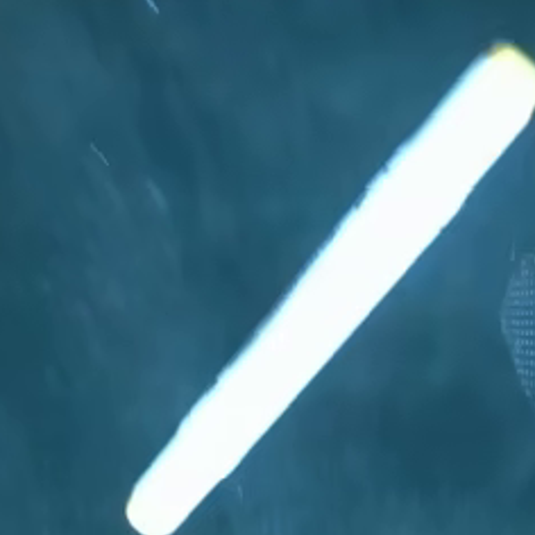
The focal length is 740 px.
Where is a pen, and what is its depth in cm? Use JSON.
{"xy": [336, 286], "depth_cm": 18.1}
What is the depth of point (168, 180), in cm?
18.4
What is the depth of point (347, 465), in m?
0.210
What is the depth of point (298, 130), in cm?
17.8
